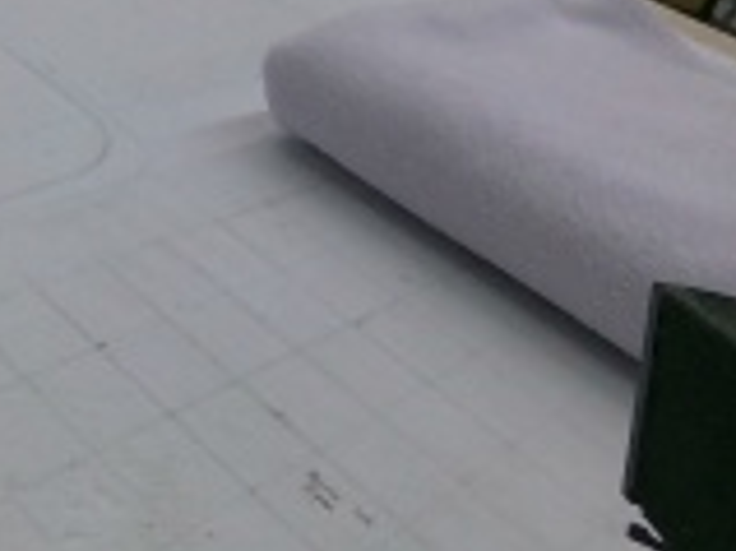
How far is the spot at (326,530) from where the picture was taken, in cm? approx. 19.0 centimeters
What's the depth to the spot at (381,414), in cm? approx. 22.2 centimeters
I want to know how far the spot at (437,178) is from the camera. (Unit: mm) approx. 272 millimeters
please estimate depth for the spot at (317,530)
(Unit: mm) approx. 189 millimeters
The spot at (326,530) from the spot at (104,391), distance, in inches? approx. 2.1 inches
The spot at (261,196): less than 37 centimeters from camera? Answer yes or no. yes
